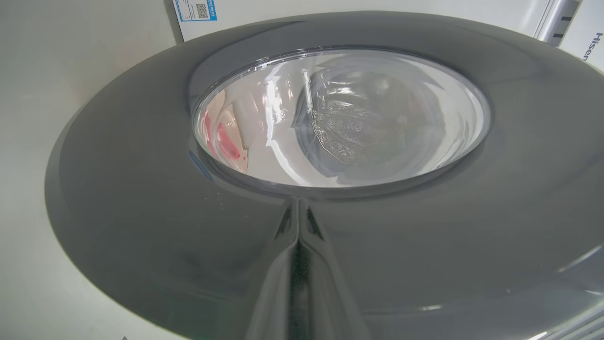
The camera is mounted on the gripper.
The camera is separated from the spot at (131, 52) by 42.8 cm.
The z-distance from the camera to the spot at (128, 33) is 41.4 cm.
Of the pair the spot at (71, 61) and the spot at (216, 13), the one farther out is the spot at (216, 13).
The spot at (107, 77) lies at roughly 39.6 cm from the camera.
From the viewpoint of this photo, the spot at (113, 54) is 39.8 cm away.
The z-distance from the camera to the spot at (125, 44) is 41.4 cm.
